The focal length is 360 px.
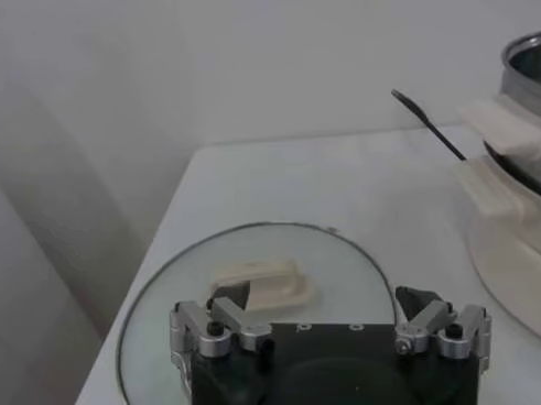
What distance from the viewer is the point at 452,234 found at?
438 millimetres

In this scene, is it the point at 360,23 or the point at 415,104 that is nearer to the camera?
the point at 360,23

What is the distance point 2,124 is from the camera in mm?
696

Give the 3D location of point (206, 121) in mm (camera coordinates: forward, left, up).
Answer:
(679, 115, 148)

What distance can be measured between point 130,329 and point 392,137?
1.721 ft

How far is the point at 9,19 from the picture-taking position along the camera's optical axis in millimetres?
593

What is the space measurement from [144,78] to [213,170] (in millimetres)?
195

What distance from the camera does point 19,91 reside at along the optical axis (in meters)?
0.659

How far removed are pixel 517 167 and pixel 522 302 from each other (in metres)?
0.130

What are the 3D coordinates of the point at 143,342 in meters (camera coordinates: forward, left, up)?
(0.368, 0.124, -0.138)

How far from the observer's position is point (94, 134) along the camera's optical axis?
70.1 centimetres

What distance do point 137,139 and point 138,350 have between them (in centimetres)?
44.5

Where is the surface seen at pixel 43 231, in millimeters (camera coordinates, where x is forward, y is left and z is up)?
(841, 496, -64)

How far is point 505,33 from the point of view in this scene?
0.564 metres

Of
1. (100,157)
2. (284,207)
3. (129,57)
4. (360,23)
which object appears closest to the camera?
(284,207)

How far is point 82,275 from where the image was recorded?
3.013 feet

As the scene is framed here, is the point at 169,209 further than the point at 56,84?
No

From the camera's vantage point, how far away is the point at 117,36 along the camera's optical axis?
0.602 m

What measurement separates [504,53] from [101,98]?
61.7 cm

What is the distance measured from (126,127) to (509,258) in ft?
2.103

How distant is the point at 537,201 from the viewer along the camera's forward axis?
0.863 ft

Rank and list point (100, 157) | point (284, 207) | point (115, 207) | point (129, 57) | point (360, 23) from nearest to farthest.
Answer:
point (284, 207) → point (360, 23) → point (129, 57) → point (100, 157) → point (115, 207)

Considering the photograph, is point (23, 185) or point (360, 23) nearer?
point (360, 23)
